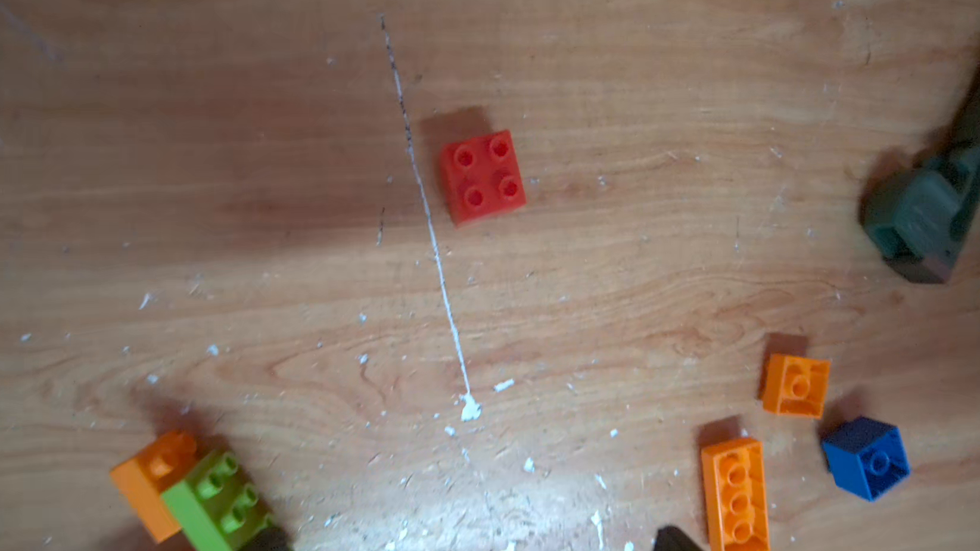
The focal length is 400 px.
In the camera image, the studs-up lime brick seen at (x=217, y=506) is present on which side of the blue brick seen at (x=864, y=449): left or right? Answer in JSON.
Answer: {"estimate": "left"}
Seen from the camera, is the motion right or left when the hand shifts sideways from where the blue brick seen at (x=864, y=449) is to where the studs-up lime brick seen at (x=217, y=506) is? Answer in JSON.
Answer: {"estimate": "left"}
